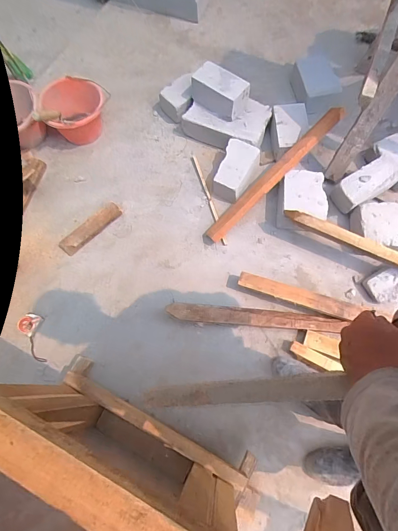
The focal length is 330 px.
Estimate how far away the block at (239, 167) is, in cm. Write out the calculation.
Endpoints: (248, 143), (224, 201)
Physical size ≈ 23.9 cm
Size in pixels = √((248 - 224)² + (201 - 143)²) = 63 px
Depth = focal length · physical size / size in pixels = 330 · 23.9 / 63 = 125.2 cm
